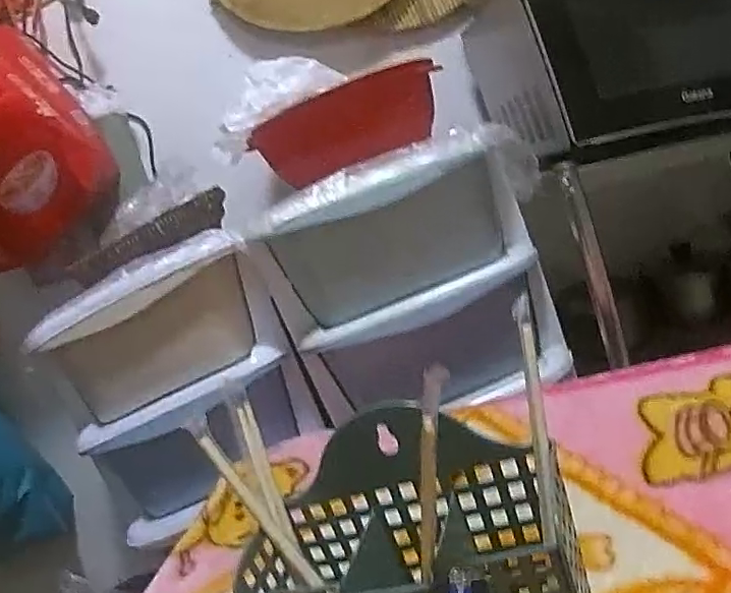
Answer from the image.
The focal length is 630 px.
1. Looking at this photo, what's the depth of the spot at (78, 114)?
It's roughly 94.6 cm from the lens.
2. From the camera, how far is the spot at (273, 163)?
88.6 cm or so.
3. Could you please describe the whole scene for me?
A dark holder with a lattice of square holes stands in the foreground with several thin sticks upright in it, next to a pink and yellow cartoon-patterned covering. Behind it are two stacks of plastic drawers, with a red basin on one and a woven basket on the other. A bulky red object is at the left, and a dark-fronted appliance that looks like a microwave is at the upper right.
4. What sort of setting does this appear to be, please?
It appears to be an indoor household space, possibly a kitchen or storage area.
5. Are the camera and the dark green perforated holder located at (515, 582) less than 30 cm apart?
yes
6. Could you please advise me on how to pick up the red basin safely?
Please grip it by the rim and keep it level, moving the clear plastic beside it out of the way first.
